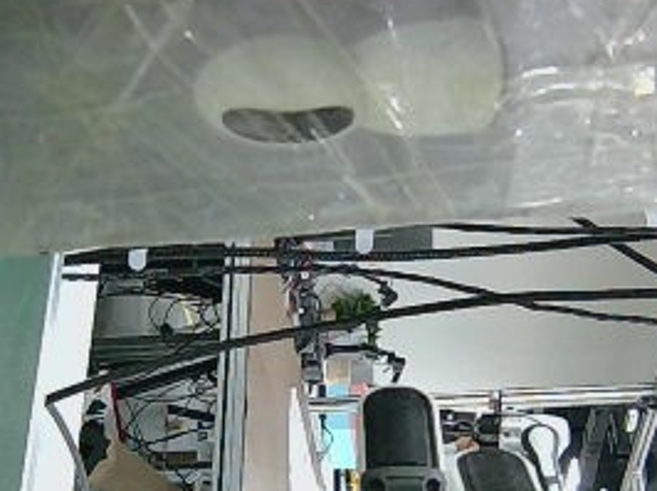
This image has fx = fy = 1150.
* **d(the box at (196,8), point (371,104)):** 3.3 centimeters
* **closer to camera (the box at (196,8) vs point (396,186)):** the box at (196,8)
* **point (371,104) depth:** 16.9 centimeters
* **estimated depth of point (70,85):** 16.4 centimeters
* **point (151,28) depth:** 15.1 centimeters
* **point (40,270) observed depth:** 30.7 centimeters
